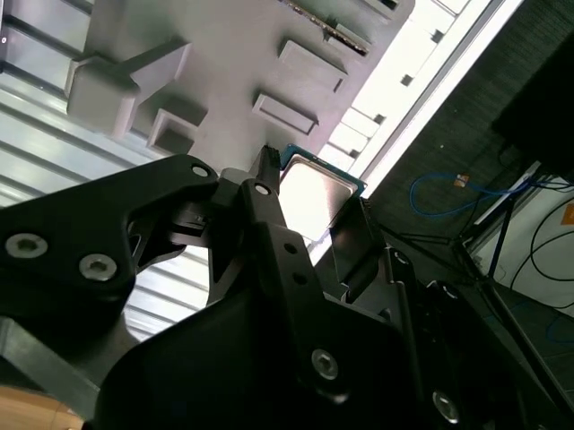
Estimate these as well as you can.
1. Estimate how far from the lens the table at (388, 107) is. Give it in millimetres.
321 millimetres
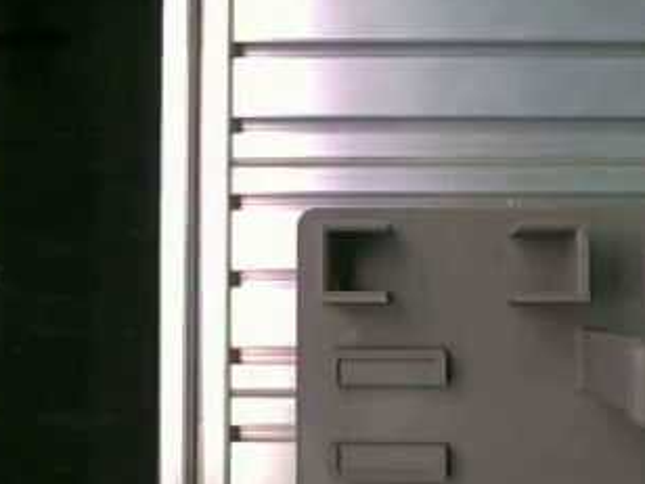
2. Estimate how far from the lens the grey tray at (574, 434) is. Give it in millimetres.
404 millimetres
